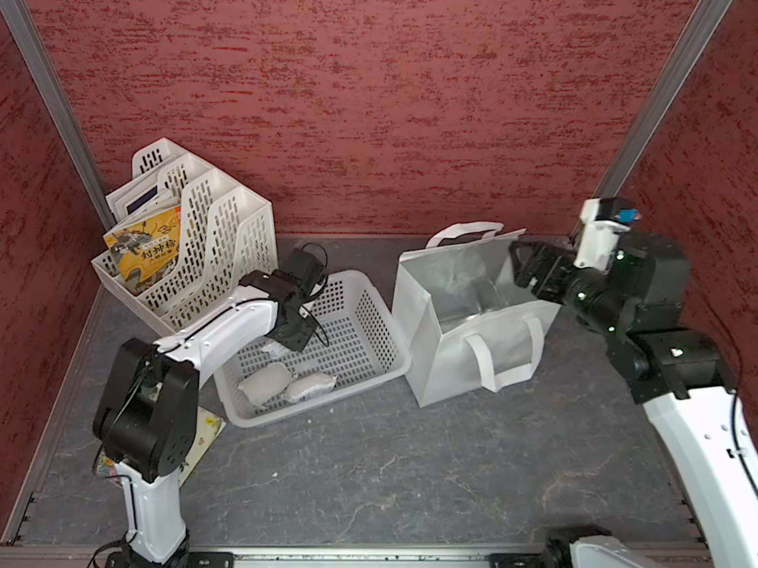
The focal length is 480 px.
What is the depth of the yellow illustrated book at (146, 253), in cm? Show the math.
True size ≈ 14.2 cm
Opposite edges: (113, 267), (180, 239)
Size in the image = √((180 - 113)² + (267 - 239)²) = 73 px
Depth = focal length · true size / size in the image = 480 · 14.2 / 73 = 93.4 cm
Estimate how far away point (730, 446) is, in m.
0.424
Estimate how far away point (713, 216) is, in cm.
84.6
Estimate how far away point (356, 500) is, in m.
0.837
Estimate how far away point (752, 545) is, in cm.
39.0
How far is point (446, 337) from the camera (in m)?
0.757
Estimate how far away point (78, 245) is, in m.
1.078
